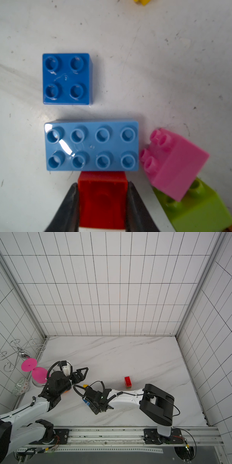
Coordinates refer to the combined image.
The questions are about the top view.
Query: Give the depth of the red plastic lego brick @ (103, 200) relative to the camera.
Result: 80 millimeters
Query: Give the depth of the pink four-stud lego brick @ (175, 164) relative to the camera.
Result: 78 millimeters
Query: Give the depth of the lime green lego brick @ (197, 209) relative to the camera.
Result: 79 millimeters
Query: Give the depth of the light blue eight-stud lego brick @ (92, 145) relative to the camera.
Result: 83 millimeters
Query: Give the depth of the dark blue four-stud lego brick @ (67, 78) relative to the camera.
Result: 82 millimeters
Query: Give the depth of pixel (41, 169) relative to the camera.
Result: 103 millimeters
